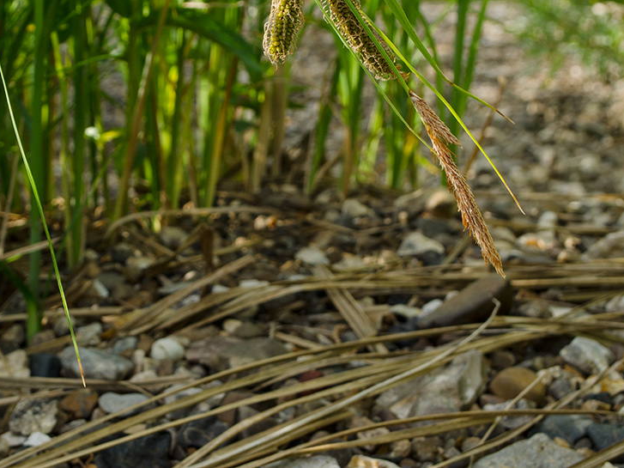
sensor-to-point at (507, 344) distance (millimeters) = 531
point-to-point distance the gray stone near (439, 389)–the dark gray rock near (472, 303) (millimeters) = 65
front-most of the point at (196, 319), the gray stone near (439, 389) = gray stone near (439, 389)
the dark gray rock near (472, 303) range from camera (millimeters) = 553
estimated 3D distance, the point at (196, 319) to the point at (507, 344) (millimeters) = 148
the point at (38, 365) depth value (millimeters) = 531
